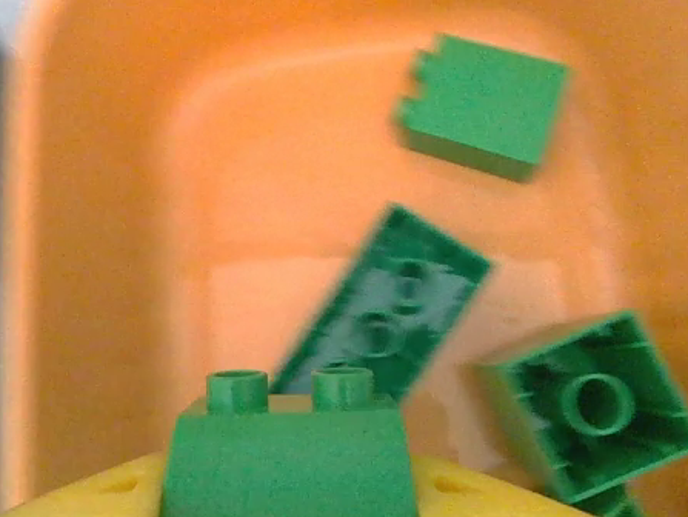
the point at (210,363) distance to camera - 19.0 centimetres.
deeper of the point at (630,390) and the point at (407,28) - The point at (407,28).
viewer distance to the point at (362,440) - 7.7 centimetres.
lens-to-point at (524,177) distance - 18.5 centimetres.
